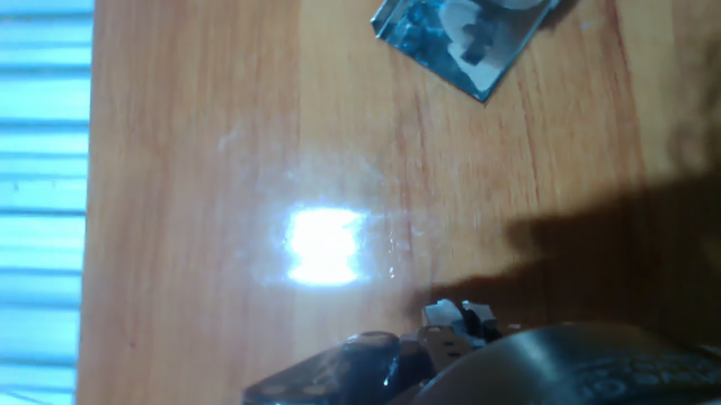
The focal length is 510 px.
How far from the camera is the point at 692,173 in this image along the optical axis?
363 millimetres

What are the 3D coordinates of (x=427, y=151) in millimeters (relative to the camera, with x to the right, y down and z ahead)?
(44, -41, 379)

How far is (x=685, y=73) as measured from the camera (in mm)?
367

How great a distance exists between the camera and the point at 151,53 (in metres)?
0.398

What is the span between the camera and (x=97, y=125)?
0.398m

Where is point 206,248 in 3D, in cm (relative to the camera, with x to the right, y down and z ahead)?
(-12.2, 3.2, 38.6)

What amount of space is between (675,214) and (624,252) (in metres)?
0.045

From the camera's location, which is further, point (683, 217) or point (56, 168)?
point (56, 168)

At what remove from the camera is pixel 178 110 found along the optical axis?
15.52 inches

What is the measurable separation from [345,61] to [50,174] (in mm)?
246

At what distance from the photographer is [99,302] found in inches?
15.32

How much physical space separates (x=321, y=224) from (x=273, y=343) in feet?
0.312

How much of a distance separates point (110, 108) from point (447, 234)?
0.277 m

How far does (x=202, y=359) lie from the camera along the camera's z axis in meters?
0.381

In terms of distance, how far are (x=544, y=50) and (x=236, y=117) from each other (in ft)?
0.773

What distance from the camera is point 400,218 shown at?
37.7 cm

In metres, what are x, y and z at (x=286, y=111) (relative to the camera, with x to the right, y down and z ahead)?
(-0.062, -0.072, 0.388)

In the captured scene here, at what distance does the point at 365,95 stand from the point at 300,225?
0.110m

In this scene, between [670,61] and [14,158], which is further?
[14,158]

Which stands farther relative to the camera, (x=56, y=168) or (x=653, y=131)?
(x=56, y=168)

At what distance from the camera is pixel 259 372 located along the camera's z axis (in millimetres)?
377
